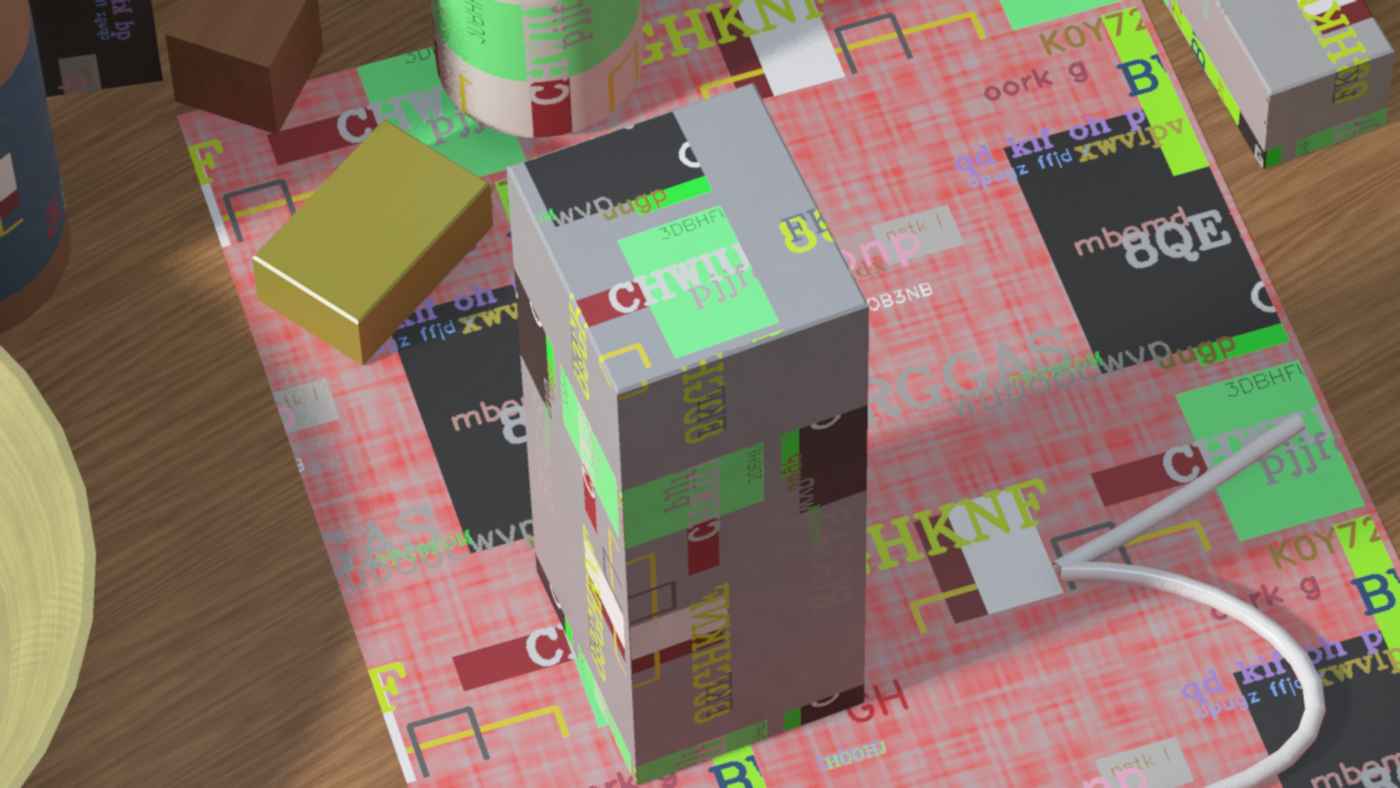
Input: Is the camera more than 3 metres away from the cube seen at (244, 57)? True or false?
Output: false
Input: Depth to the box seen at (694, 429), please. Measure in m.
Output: 1.5 metres.
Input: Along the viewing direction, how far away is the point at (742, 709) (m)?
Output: Looks like 1.6 metres.
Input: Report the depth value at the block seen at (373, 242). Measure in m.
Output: I'd estimate 1.7 metres.
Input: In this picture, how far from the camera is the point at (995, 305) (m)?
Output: Around 1.7 metres.
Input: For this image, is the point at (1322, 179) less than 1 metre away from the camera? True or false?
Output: false
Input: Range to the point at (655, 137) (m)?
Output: The depth is 1.5 metres.
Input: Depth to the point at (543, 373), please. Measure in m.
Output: The camera is 1.5 metres from the point at (543, 373).
